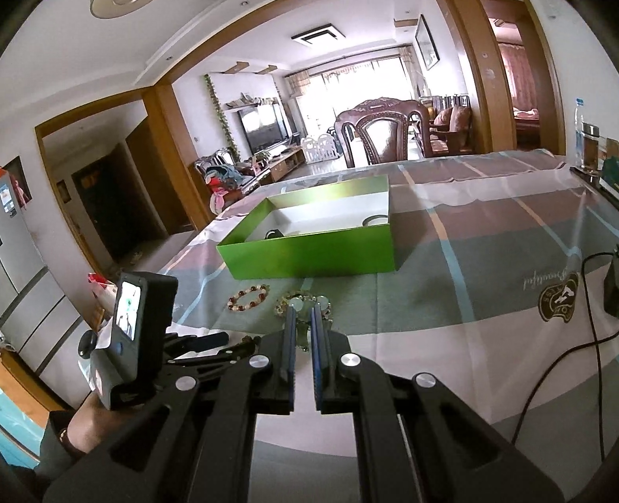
Estimate the real-world distance between the spot at column 273, row 206 and the spot at column 420, row 129.
31.2 inches.
i need the depth for the spot at column 279, row 255
13.8 inches.
How far is the spot at column 236, row 159 away from the spot at column 471, row 241?
163.1 inches.
how about the spot at column 420, row 129, is it farther than 50 inches from the camera
True or false?
False.
Give me the range from the camera to the spot at column 273, row 206.
21.4 inches.
